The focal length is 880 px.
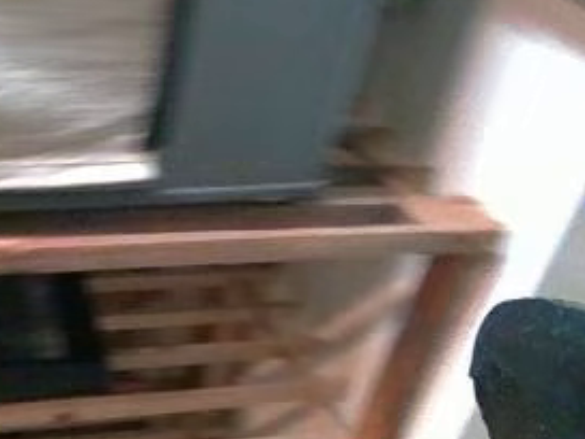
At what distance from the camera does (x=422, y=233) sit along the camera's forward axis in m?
0.446

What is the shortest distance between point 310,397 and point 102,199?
0.278 meters

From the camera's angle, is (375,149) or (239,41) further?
(375,149)

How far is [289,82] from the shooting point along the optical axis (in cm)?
37.8

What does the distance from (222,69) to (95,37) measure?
0.181ft

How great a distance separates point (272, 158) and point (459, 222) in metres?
0.113

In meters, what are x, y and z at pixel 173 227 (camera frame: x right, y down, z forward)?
(-0.054, 0.004, 0.398)

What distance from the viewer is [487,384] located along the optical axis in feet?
0.342

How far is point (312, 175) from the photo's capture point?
414mm

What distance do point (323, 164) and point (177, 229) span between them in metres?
0.074

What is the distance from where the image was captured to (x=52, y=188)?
0.362m

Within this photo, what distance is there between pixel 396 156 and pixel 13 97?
221 mm

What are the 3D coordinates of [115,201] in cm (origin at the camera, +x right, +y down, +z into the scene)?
(-7.7, -0.8, 37.8)

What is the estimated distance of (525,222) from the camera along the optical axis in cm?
45.6

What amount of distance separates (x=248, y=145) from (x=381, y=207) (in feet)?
0.293

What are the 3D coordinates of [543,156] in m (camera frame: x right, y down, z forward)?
(0.117, -0.030, 0.440)

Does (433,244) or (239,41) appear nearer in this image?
(239,41)

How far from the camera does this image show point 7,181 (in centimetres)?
35.1

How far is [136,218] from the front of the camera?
39.3 centimetres

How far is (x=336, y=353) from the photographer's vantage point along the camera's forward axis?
582 millimetres
